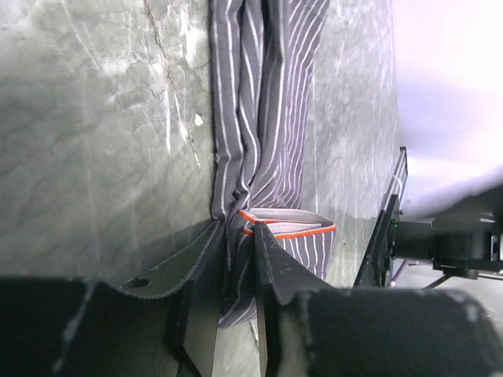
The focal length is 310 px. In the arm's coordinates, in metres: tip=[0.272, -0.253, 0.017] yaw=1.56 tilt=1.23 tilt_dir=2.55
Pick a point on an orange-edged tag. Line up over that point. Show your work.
Orange-edged tag: pixel (287, 226)
Where the gripper would land: (238, 226)
Offset right in the picture ≈ 0.027 m
Offset up in the picture ≈ -0.001 m
Picture right, in the arm's axes = (cos(yaw), sin(yaw)) = (cos(1.56), sin(1.56)) = (0.011, 1.000)
Picture up, in the arm's axes = (-sin(yaw), cos(yaw)) = (-1.000, 0.011)
Move = offset right · picture right + offset up · picture up = 0.027 · (0.011, 1.000) + (-0.001) · (-1.000, 0.011) = (0.001, 0.027) m
Target = tip + move = (0.272, -0.253) + (0.001, 0.027) = (0.273, -0.226) m
Length of the move = √(0.001² + 0.027²) = 0.027 m
Lined up to begin with (within 0.02 m)? 0.027 ≥ 0.02, so no
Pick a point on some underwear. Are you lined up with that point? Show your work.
Underwear: pixel (271, 118)
Where the gripper would land: (238, 226)
Offset right in the picture ≈ 0.016 m
Offset up in the picture ≈ 0.055 m
Picture right, in the arm's axes = (cos(yaw), sin(yaw)) = (cos(1.56), sin(1.56)) = (0.011, 1.000)
Picture up, in the arm's axes = (-sin(yaw), cos(yaw)) = (-1.000, 0.011)
Move = offset right · picture right + offset up · picture up = 0.016 · (0.011, 1.000) + 0.055 · (-1.000, 0.011) = (-0.055, 0.017) m
Target = tip + move = (0.272, -0.253) + (-0.055, 0.017) = (0.217, -0.236) m
Length of the move = √((-0.055)² + 0.017²) = 0.058 m
Lined up (within 0.02 m)? 0.058 ≥ 0.02, so no
